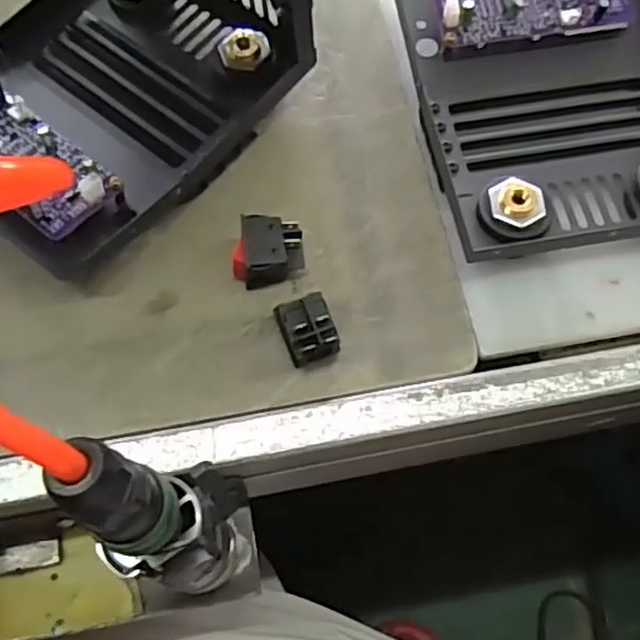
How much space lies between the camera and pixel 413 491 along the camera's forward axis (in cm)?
102.7

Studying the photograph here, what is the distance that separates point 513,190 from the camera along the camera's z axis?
0.350 metres

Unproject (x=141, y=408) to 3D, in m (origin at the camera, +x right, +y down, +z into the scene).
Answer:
(-0.087, 0.043, 0.332)

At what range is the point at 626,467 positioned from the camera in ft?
3.387

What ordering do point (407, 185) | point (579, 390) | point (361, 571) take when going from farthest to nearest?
point (361, 571)
point (407, 185)
point (579, 390)

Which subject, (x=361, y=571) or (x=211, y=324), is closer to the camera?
(x=211, y=324)

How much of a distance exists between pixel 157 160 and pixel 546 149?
0.216 metres

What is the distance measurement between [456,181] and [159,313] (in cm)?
17.3

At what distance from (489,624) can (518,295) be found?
0.798 m

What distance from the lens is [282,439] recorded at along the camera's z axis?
1.059 ft

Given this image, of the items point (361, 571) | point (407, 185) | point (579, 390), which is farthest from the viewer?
point (361, 571)

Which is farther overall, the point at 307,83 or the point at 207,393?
the point at 307,83

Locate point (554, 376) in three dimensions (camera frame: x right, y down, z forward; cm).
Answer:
(11.5, 2.8, 33.6)

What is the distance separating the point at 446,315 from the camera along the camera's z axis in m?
0.354

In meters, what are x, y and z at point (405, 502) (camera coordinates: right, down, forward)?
(0.129, 0.276, 1.026)

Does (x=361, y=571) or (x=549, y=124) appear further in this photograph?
(x=361, y=571)

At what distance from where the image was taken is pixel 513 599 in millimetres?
1008

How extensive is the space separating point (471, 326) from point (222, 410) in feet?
0.438

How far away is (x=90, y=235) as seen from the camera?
0.358 meters

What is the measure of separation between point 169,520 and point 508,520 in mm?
901

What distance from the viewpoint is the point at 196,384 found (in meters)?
0.342

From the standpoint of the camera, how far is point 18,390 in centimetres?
33.1

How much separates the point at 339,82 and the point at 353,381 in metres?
0.189
